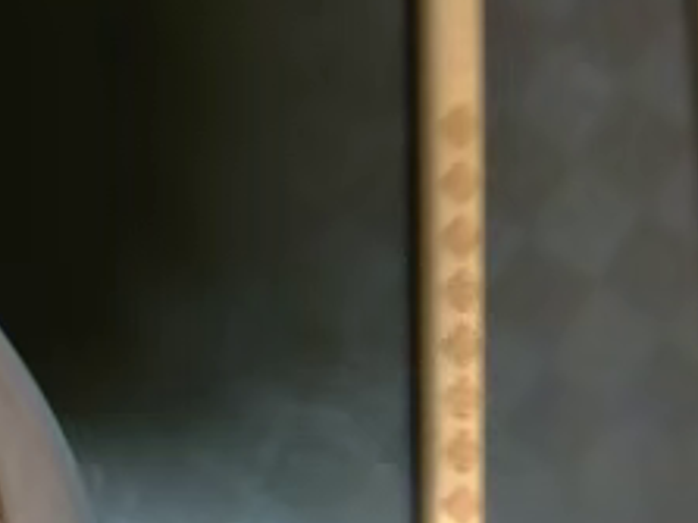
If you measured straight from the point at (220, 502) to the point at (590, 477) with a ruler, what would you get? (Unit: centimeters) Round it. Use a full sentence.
The straight-line distance between the point at (220, 502) and the point at (590, 477) is 5cm.
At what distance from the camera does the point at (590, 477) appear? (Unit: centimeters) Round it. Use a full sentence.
In camera coordinates, the point at (590, 477) has a depth of 15cm.
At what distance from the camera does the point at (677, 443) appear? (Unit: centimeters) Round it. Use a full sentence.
In camera coordinates, the point at (677, 443) has a depth of 16cm.
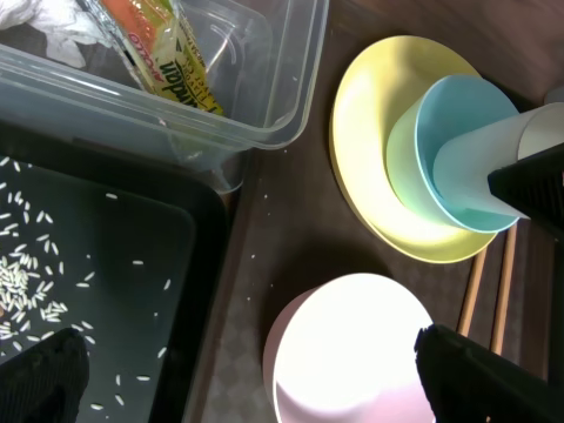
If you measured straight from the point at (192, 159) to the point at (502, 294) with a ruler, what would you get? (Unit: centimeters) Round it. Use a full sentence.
The straight-line distance between the point at (192, 159) and the point at (502, 294) is 29cm.
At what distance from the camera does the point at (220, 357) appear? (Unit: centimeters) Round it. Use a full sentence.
In camera coordinates, the point at (220, 357) has a depth of 24cm.
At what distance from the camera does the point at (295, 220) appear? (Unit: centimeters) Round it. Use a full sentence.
In camera coordinates, the point at (295, 220) has a depth of 27cm.
